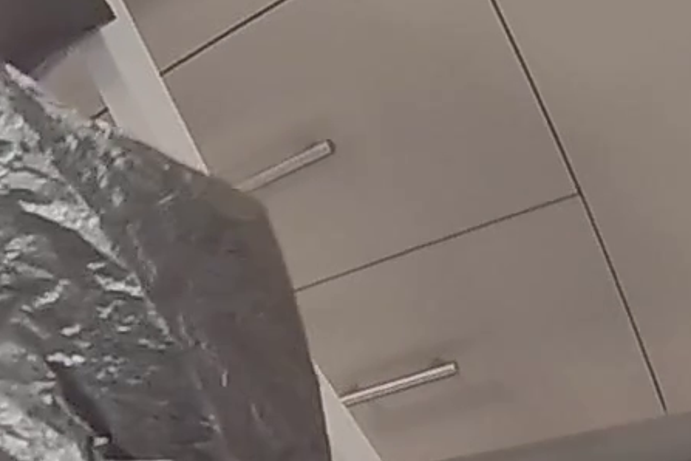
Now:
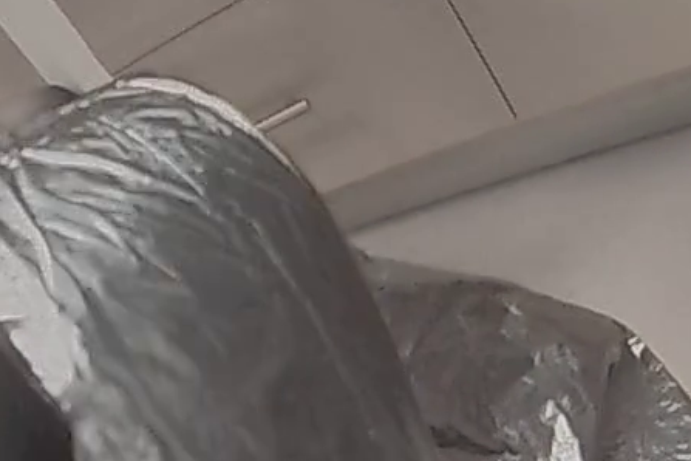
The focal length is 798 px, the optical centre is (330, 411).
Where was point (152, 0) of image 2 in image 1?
[323, 237]
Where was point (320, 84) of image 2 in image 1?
[471, 347]
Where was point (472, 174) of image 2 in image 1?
[606, 458]
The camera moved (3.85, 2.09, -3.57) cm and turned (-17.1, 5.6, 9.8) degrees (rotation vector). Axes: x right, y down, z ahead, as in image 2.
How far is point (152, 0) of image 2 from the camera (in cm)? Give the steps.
Match in image 1: (323, 237)
Lens distortion: too large to triangulate
Depth by eye: about 63.7 cm
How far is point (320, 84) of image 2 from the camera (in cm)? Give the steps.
Match in image 1: (471, 347)
Lens distortion: too large to triangulate
Depth by eye: about 69.5 cm
